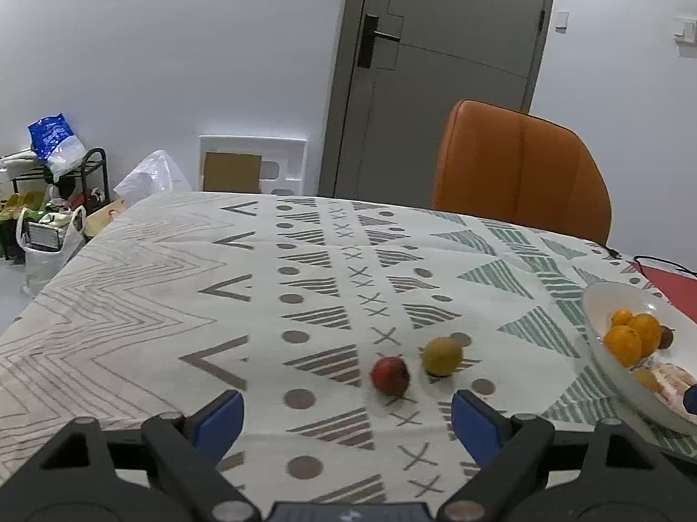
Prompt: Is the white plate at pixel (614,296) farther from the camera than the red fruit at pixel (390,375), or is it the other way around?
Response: Farther: the white plate

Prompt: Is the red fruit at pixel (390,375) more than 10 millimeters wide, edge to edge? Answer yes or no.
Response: Yes.

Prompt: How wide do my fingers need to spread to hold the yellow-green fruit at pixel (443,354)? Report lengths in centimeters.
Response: 2.7 centimeters wide.

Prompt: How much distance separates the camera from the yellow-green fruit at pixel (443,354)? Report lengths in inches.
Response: Approximately 10.0 inches.

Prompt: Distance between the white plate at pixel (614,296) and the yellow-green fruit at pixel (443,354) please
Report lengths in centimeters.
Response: Just about 23.5 centimeters.

